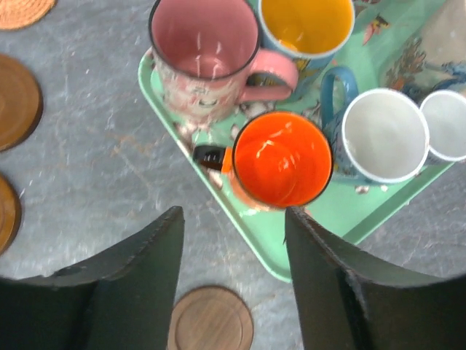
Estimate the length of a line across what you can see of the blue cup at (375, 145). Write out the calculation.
True span ~ 8.4 cm
Opposite edges: (373, 89), (377, 184)
Apparent span = sqrt((377 - 373)**2 + (184 - 89)**2) = 95 px
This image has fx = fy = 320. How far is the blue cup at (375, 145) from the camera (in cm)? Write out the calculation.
Distance = focal length * true span / apparent span = 320 * 8.4 / 95 = 28.3 cm
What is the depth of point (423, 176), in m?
0.38
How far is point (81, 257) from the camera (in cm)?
32.0
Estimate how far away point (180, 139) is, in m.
0.33
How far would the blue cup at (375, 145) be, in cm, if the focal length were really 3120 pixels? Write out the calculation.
Distance = focal length * true span / apparent span = 3120 * 8.4 / 95 = 275.9 cm
